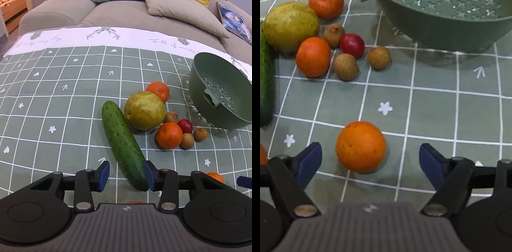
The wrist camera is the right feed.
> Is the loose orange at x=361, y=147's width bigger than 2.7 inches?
no
